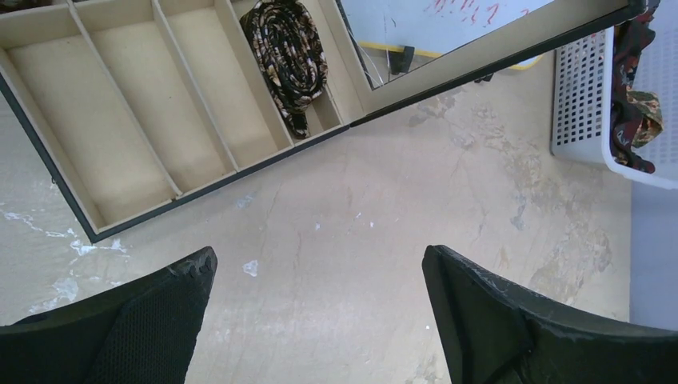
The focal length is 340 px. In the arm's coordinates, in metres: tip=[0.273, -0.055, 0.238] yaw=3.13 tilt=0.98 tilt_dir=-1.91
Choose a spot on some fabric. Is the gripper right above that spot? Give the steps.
Fabric: pixel (278, 26)
Where the gripper would land: (237, 233)
Error right in the image ≈ 0.019 m
Error up in the image ≈ 0.191 m
Image right, in the arm's axes = (cos(yaw), sin(yaw)) = (cos(3.13), sin(3.13)) = (-1.000, 0.012)
Image up, in the arm's axes = (-sin(yaw), cos(yaw)) = (-0.012, -1.000)
Move = error right × image right + error up × image up = 0.019 × (-1.000, 0.012) + 0.191 × (-0.012, -1.000) = (-0.021, -0.191) m
Goal = tip + move = (0.273, -0.055) + (-0.021, -0.191) = (0.252, -0.246) m
Length of the move = √((-0.021)² + (-0.191)²) = 0.192 m
Lined up (within 0.02 m)? 0.192 ≥ 0.02, so no
